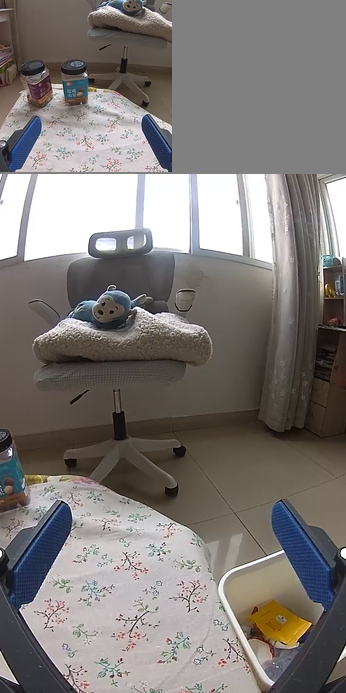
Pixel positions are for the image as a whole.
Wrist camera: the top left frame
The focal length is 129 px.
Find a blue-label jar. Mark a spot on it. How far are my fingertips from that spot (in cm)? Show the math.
Where the fingertips would meet: at (91, 115), depth ≈ 13.1 cm
Blue-label jar: at (75, 85), depth ≈ 45.7 cm
Ahead = object depth - fingertip depth = 45.7 - 13.1 = 32.6 cm
Right of the fingertips ≈ -5.7 cm
Down from the fingertips ≈ -2.0 cm
Distance = √(ahead² + right² + down²) = √(32.6² + (-5.7)² + (-2.0)²) = 33.2 cm
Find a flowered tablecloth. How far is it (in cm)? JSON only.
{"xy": [86, 154], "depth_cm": 31.8}
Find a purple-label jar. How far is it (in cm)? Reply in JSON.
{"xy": [37, 85], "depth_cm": 43.4}
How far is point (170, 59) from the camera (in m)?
1.325
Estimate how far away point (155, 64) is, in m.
1.370
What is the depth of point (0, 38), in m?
1.097
